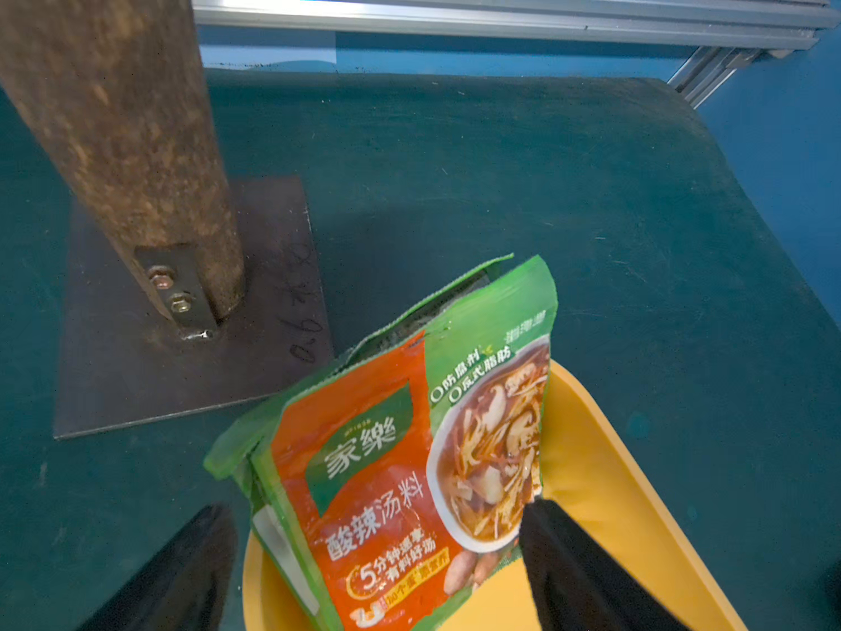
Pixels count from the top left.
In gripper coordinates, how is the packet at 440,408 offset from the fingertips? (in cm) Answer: Right: 2.3 centimeters, up: 0.2 centimeters, forward: 4.2 centimeters.
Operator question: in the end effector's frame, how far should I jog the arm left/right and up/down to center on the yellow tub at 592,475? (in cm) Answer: Right: 10.7 centimeters, down: 6.0 centimeters.
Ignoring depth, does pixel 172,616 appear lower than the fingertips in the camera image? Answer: Yes.
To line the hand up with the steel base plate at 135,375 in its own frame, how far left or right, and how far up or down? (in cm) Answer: Left: 13.1 centimeters, down: 3.1 centimeters.
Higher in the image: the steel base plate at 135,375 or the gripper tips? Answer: The steel base plate at 135,375.
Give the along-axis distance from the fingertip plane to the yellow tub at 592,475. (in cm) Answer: 7.0 centimeters.
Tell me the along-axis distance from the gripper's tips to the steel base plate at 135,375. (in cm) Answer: 10.6 centimeters.
